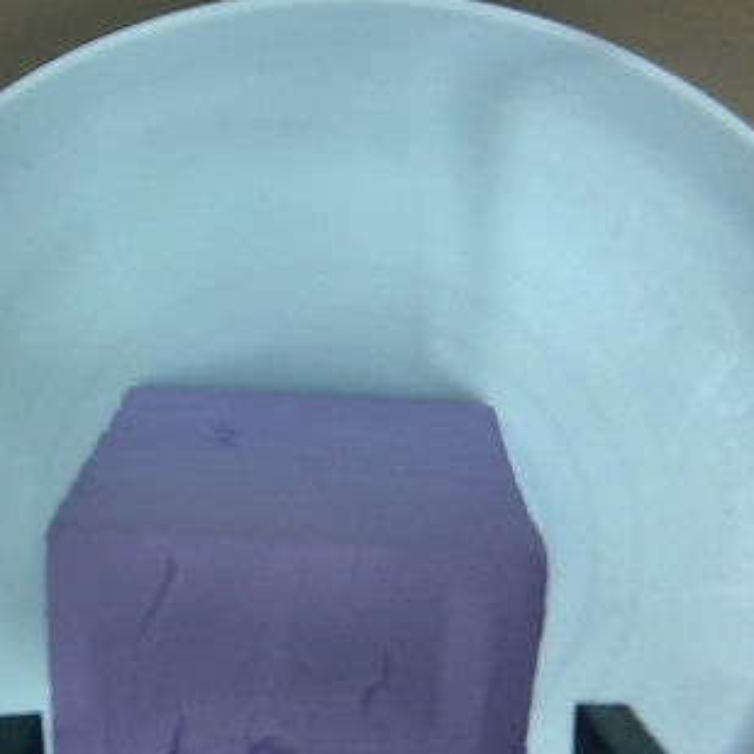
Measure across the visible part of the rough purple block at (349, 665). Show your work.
Actual span: about 5.7 cm
Endpoints: (50, 659), (533, 669)
Span in the image = sqrt((533 - 50)^2 + (669 - 659)^2) = 483 px
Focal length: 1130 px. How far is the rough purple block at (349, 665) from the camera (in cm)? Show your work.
Distance = focal length * actual span / span in the image = 1130 * 5.7 / 483 = 13.3 cm
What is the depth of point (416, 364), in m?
0.18
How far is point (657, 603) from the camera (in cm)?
19.0
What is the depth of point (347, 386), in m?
0.19
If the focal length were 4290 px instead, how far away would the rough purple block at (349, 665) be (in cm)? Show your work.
Distance = focal length * actual span / span in the image = 4290 * 5.7 / 483 = 50.6 cm
